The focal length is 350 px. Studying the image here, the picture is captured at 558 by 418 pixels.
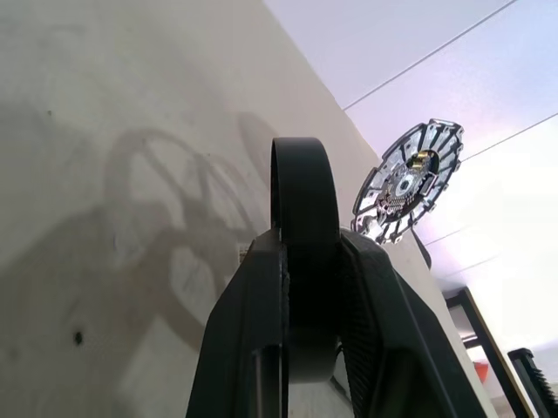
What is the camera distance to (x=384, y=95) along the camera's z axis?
74.6 cm

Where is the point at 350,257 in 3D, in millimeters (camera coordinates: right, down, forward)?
(15, 11, 76)

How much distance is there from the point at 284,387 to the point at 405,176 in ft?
0.56

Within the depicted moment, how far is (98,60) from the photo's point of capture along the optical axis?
0.14 m

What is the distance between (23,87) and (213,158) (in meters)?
0.09

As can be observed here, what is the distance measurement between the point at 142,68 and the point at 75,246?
0.10 metres

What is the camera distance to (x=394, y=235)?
237 millimetres

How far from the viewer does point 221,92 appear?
229 millimetres

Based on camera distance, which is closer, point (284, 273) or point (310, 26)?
point (284, 273)

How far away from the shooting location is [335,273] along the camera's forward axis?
0.275ft

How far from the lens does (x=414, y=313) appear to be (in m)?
0.07

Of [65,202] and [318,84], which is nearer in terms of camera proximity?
[65,202]

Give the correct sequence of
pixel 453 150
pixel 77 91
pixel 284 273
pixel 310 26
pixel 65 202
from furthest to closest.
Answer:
pixel 310 26 → pixel 453 150 → pixel 77 91 → pixel 65 202 → pixel 284 273

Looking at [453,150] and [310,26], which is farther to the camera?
[310,26]

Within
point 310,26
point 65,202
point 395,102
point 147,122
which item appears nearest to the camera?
point 65,202

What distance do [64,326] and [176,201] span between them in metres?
0.07

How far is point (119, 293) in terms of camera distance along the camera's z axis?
0.314ft

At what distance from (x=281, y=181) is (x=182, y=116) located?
0.10m

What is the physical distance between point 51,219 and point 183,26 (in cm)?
18.5

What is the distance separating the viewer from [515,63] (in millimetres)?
735

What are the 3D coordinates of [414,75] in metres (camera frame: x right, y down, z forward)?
(0.276, -0.278, 0.717)

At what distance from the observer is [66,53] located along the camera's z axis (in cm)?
12.5

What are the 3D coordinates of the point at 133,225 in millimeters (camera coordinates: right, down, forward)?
(-49, 6, 113)
